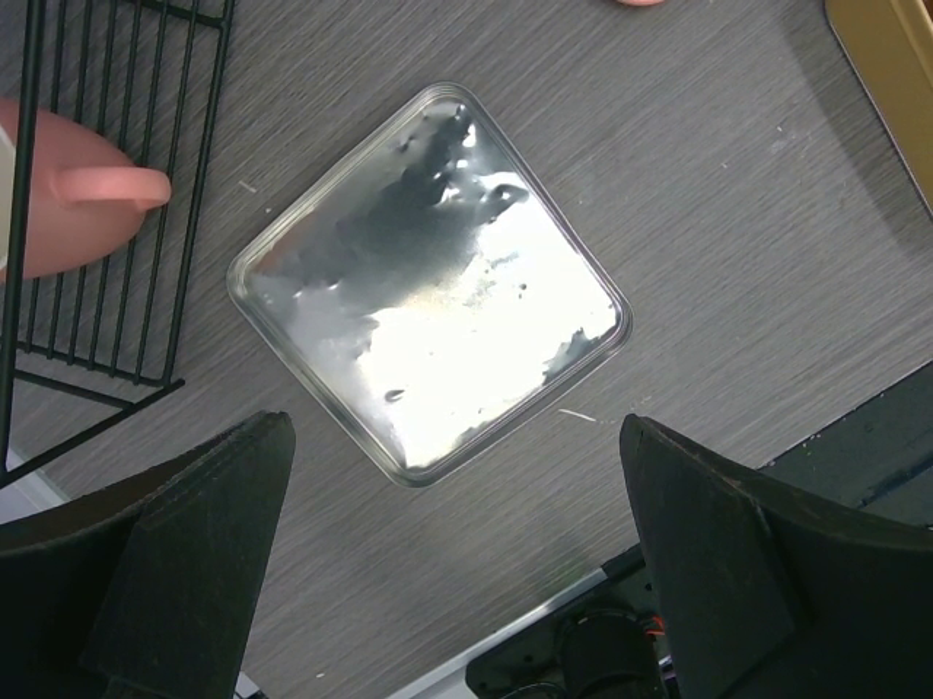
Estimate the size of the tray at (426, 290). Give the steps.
True size ≈ 19.0 cm
Opposite edges: (332, 170), (528, 418)
Size in pixels = √((528 − 332)² + (418 − 170)²) = 316 px
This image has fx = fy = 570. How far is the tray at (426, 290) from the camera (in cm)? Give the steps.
Distance from the camera = focal length × true size / size in pixels = 570 × 19.0 / 316 = 34.3 cm
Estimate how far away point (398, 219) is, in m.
0.34
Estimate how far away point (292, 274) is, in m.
0.34
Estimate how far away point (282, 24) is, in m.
0.31
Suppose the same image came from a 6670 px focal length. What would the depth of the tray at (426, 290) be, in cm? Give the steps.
Distance from the camera = focal length × true size / size in pixels = 6670 × 19.0 / 316 = 401.0 cm
